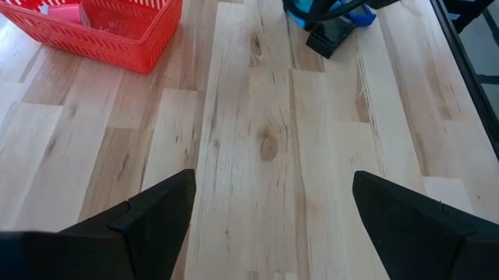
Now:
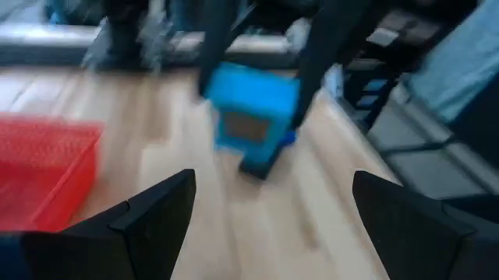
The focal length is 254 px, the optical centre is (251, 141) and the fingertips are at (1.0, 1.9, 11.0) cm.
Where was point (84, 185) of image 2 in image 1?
[171, 27]
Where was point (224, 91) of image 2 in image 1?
out of view
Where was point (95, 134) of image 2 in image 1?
out of view
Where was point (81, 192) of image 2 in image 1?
[169, 32]
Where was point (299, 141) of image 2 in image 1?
[374, 26]
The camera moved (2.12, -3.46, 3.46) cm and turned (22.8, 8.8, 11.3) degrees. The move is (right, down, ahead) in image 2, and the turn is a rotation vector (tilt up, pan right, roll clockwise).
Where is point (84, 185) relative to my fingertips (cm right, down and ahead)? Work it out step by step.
Match in image 1: (171, 27)
Lens distortion: small
With the camera's turn undone = (171, 27) rotated by (-22.8, -8.8, -11.3) degrees = (123, 152)
Disparity in x = 123 - 84 = 39 px
Pixels from centre = 123 - 251 = -128 px
Depth = (focal length * move right - pixels from centre * move ahead) / disparity = (254 * 2.12 - (-128) * 3.46) / 39 = (538.48 - (-442.88)) / 39 = 981.36 / 39 = 25.2 cm
Right of the camera ≈ -16.8 cm
Down from the camera ≈ 4.4 cm
Offset = (right, down, depth) - fingertips = (-16.8, 4.4, 25.2) - (1.0, 1.9, 11.0) = (-17.8, 2.5, 14.2) cm
Between the fingers? no
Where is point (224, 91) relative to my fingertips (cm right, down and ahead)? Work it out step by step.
Match in image 1: out of view, so can't triangulate
Estimated depth ≈ 9.8 cm
Right of the camera = (x - centre x) * depth / focal length = (224 - 251) * 9.8 / 254 = -1.0 cm
Down from the camera = (y - centre y) * depth / focal length = (91 - 141) * 9.8 / 254 = -1.9 cm
Offset = (right, down, depth) - fingertips = (-1.0, -1.9, 9.8) - (1.0, 1.9, 11.0) = (-2.0, -3.8, -1.2) cm
Between the fingers? no
